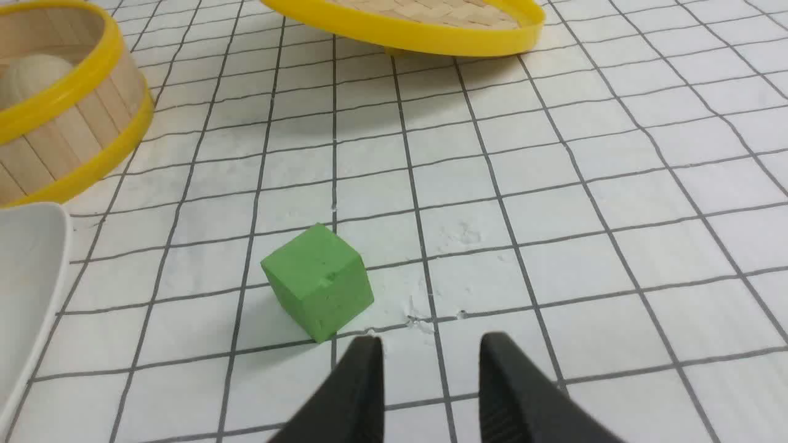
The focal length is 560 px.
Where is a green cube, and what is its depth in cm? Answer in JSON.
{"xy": [317, 282], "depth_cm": 23.9}
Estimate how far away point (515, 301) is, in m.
0.262
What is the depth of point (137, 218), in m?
0.346
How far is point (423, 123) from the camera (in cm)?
37.8
